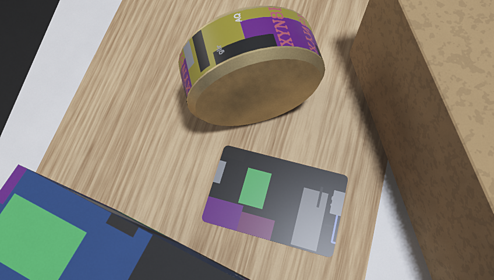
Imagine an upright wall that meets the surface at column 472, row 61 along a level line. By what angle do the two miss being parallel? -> roughly 90 deg
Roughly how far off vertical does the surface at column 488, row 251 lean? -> roughly 0 deg
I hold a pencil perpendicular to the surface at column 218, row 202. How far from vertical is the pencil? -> roughly 0 deg
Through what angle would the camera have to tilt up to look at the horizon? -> roughly 70 deg
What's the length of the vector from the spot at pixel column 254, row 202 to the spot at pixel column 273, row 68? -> roughly 9 cm
